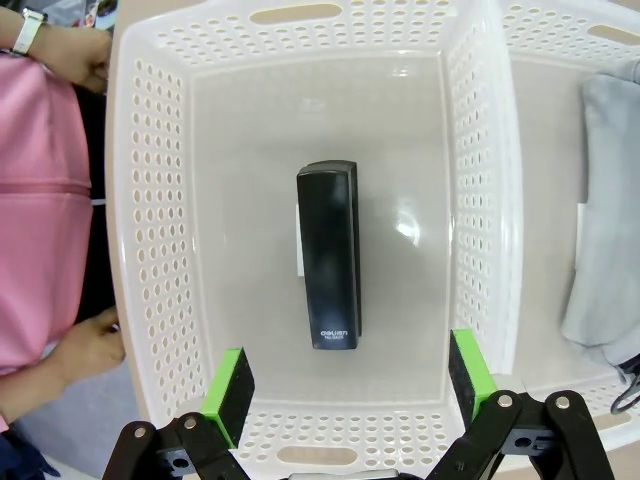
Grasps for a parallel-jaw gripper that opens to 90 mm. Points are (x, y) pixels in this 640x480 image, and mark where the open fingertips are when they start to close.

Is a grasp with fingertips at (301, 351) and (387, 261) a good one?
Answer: Yes

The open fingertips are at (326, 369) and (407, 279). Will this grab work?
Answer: No

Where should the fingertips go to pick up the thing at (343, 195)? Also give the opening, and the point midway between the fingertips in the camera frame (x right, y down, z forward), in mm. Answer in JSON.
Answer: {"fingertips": [[292, 261], [373, 259]], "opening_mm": 51, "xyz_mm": [7, 9, 228]}

